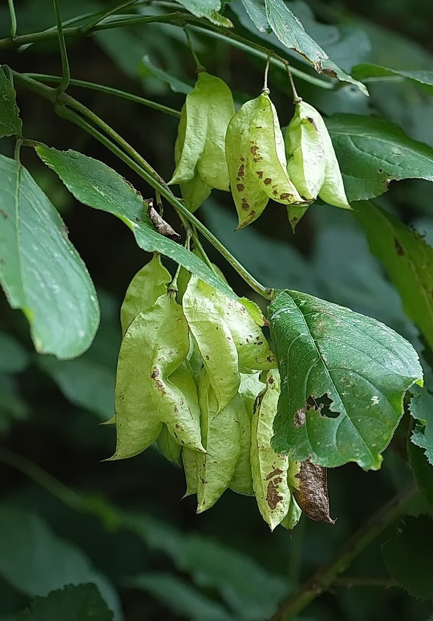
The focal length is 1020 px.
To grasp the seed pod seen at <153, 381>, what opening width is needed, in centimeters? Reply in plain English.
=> The seed pod seen at <153, 381> is roughly 2.4 cm across.
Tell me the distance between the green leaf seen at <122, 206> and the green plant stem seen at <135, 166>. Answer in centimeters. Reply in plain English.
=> The distance of the green leaf seen at <122, 206> from the green plant stem seen at <135, 166> is about 2.7 cm.
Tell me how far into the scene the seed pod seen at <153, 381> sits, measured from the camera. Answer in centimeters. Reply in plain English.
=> Measured from the camera, the seed pod seen at <153, 381> is 30.7 cm away.
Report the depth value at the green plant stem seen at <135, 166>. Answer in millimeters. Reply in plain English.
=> From the lens, the green plant stem seen at <135, 166> is about 334 mm away.
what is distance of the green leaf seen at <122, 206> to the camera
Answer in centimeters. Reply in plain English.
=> The camera is separated from the green leaf seen at <122, 206> by 31.2 cm.
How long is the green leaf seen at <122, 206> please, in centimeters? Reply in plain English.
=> The object referred to as the green leaf seen at <122, 206> is roughly 7.5 cm long.
